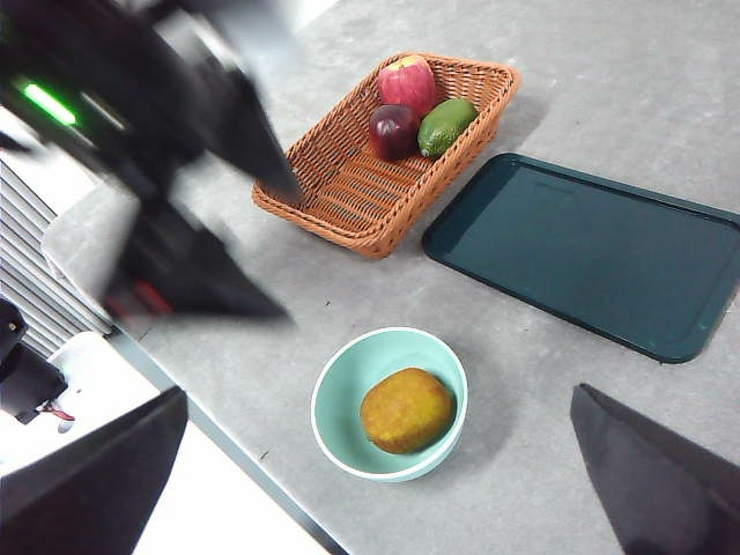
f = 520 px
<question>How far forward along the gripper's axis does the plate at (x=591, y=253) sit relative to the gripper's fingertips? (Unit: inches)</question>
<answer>13.7in ahead.</answer>
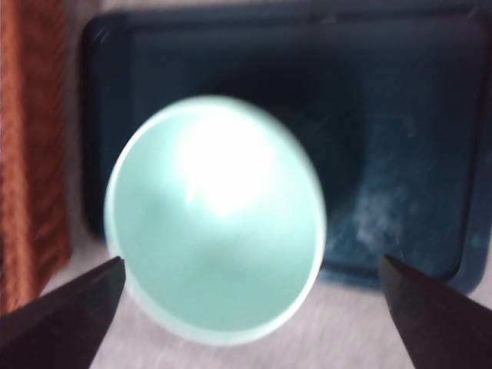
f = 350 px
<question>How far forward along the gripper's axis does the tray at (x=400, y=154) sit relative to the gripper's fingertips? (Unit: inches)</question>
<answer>3.2in ahead.</answer>
